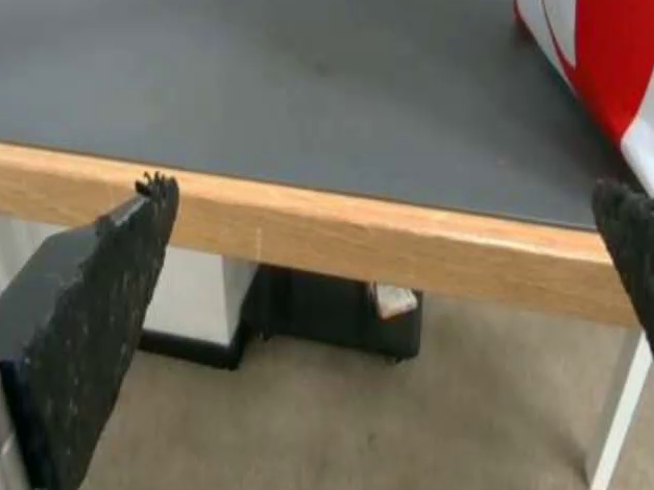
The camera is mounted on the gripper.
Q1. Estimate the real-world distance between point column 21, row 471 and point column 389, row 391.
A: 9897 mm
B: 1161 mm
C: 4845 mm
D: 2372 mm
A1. B

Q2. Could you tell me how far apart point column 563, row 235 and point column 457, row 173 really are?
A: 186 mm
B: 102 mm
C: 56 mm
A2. C

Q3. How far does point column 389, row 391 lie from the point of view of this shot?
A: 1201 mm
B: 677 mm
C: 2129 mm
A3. A

